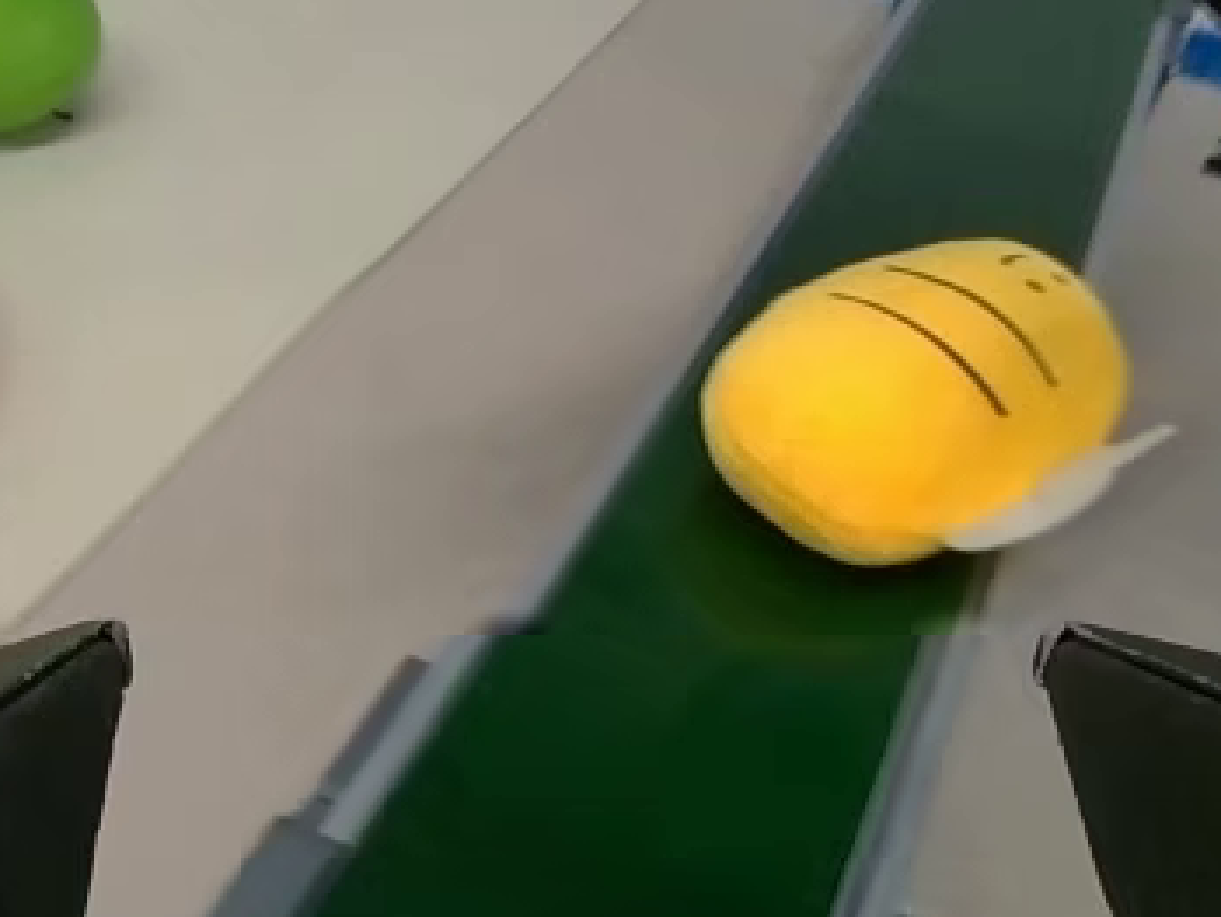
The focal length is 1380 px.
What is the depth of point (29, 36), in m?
0.48
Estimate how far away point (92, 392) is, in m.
0.42
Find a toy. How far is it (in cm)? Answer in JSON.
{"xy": [915, 399], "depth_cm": 28.0}
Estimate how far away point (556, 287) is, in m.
0.47
